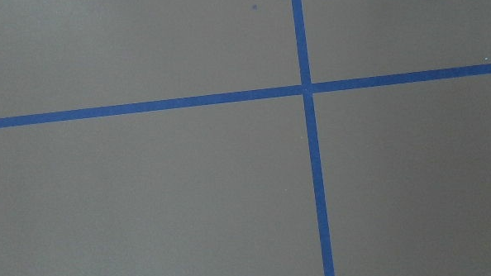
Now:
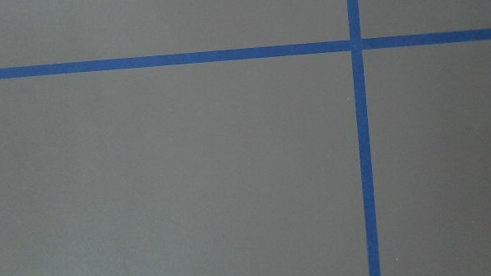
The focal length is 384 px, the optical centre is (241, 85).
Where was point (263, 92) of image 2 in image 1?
[226, 133]
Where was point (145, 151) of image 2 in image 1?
[121, 191]
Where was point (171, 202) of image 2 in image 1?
[146, 237]
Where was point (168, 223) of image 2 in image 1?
[144, 256]
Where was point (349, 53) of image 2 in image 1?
[301, 96]
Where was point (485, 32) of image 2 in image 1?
[420, 75]
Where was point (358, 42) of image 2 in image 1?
[308, 86]
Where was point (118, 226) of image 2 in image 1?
[99, 260]
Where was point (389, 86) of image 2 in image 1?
[338, 125]
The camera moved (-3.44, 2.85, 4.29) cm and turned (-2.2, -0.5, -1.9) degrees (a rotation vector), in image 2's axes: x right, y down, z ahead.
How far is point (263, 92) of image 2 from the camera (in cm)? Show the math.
Match in image 1: (226, 133)
Lens distortion: small
With the camera's turn undone = (226, 133) rotated by (2.2, 0.5, 1.9) degrees = (228, 118)
Parallax in x = 228 − 263 = -35 px
Pixels from centre = 228 − 241 = -13 px
Depth = (focal length × move right − pixels from centre × move ahead) / parallax = (384 × (-3.44) − (-13) × 4.29) / (-35) = (-1320.96 − (-55.77)) / (-35) = -1265.19 / (-35) = 36.1 cm
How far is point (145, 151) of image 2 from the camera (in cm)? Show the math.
Match in image 1: (121, 191)
Lens distortion: small
With the camera's turn undone = (121, 191) rotated by (2.2, 0.5, 1.9) degrees = (123, 171)
Parallax in x = 123 − 145 = -22 px
Pixels from centre = 123 − 241 = -118 px
Depth = (focal length × move right − pixels from centre × move ahead) / parallax = (384 × (-3.44) − (-118) × 4.29) / (-22) = (-1320.96 − (-506.22)) / (-22) = -814.74 / (-22) = 37.0 cm
